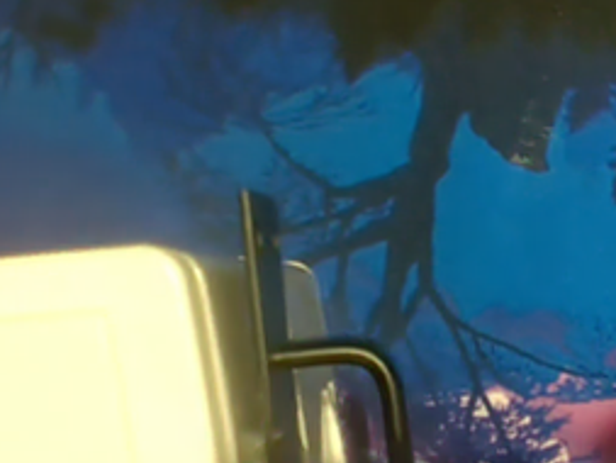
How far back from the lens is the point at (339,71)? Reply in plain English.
16 inches.
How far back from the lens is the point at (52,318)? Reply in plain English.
8 inches.
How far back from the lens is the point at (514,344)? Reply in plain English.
15 inches.
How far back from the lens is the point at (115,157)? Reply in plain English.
16 inches.
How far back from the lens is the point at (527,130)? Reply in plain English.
16 inches.
